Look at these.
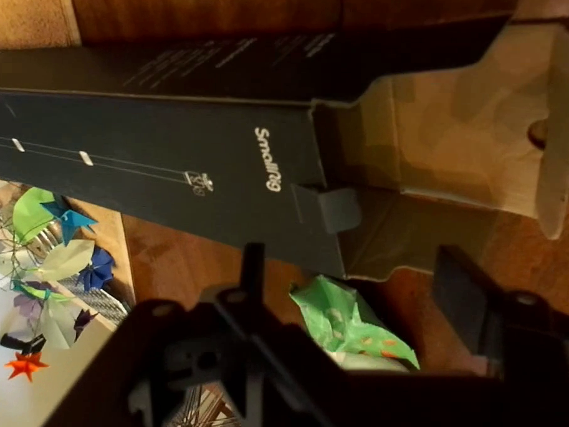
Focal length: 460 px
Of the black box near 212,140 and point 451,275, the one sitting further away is the black box near 212,140.
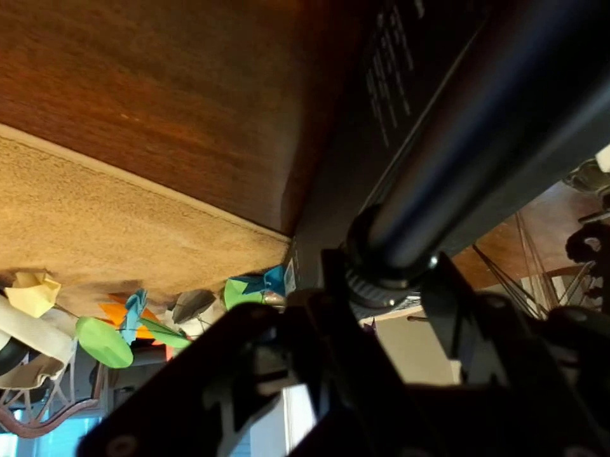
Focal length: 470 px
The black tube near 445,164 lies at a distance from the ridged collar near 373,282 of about 56 mm.
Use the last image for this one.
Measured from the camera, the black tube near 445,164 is 97 mm away.
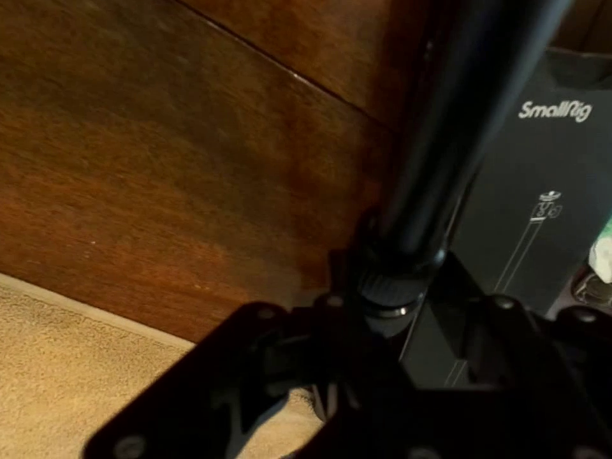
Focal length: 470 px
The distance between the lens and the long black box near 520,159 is 176 mm.
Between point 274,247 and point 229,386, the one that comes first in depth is point 229,386.
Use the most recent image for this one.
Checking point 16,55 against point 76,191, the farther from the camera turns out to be point 76,191.
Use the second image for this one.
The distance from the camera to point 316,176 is 323 mm.
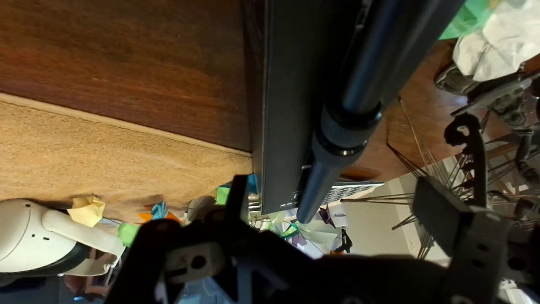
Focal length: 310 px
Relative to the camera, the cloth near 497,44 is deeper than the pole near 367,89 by 102 mm.
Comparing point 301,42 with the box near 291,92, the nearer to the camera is point 301,42.
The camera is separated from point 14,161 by 335 mm.
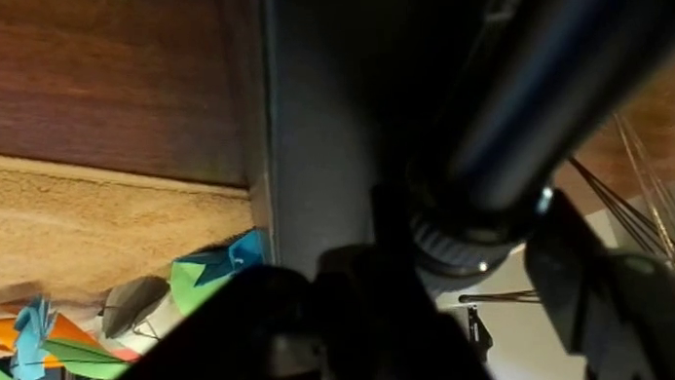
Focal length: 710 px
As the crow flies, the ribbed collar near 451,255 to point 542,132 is 45 mm.
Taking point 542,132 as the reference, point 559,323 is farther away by 36 mm.
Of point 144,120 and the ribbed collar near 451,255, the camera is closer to the ribbed collar near 451,255.
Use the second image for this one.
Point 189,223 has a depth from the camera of 379 mm.
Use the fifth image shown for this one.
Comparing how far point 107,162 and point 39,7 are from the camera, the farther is point 107,162.
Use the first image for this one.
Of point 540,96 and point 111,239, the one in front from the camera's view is point 540,96.
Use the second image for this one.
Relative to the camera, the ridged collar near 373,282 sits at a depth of 143 mm.
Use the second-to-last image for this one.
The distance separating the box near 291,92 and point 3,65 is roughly 204 mm.
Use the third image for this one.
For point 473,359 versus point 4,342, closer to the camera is point 473,359.
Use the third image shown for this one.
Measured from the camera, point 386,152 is 260 mm away.
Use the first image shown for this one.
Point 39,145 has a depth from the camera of 292 mm.
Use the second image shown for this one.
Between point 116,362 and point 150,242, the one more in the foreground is point 150,242.
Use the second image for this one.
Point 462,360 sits 132 mm from the camera.
